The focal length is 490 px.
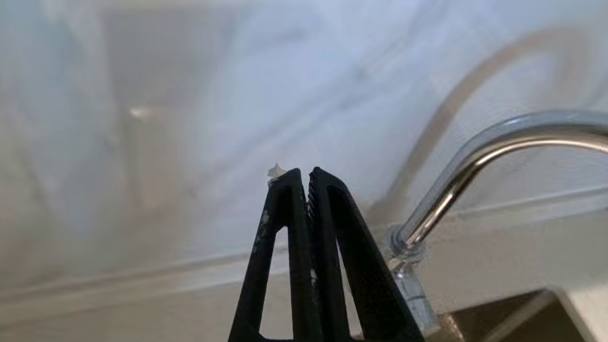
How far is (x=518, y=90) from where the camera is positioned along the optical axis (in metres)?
0.469

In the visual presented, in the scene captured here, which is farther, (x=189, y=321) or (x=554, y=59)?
(x=189, y=321)

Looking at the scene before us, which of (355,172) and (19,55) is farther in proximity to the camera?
(355,172)

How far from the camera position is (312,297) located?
0.091m

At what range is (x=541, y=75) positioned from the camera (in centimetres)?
46.1

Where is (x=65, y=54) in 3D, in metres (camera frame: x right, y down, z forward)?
(-0.140, -0.068, 0.285)

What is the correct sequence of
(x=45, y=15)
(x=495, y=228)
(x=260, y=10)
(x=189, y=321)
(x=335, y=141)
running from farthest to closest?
(x=495, y=228)
(x=189, y=321)
(x=335, y=141)
(x=260, y=10)
(x=45, y=15)

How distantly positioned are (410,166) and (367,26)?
7.86 inches

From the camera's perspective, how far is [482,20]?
382 millimetres

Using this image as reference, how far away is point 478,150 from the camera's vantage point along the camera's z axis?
401 mm

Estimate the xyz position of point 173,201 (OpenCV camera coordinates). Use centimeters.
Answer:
(-11.6, 2.7, 43.1)

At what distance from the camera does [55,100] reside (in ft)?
1.004

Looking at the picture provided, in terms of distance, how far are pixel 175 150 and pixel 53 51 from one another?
12.1cm

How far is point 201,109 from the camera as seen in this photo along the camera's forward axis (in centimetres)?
35.6

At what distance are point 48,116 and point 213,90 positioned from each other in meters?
0.110

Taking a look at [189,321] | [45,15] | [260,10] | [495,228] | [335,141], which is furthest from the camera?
[495,228]

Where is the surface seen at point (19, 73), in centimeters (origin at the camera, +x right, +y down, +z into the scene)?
(-16.8, -5.8, 28.3)

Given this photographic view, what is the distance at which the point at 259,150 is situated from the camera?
1.362 ft

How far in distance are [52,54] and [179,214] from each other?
20.1cm

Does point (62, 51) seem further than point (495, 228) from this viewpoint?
No

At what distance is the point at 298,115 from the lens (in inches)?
15.61

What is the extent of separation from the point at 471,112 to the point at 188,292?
354 millimetres

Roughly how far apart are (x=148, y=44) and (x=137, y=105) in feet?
0.164
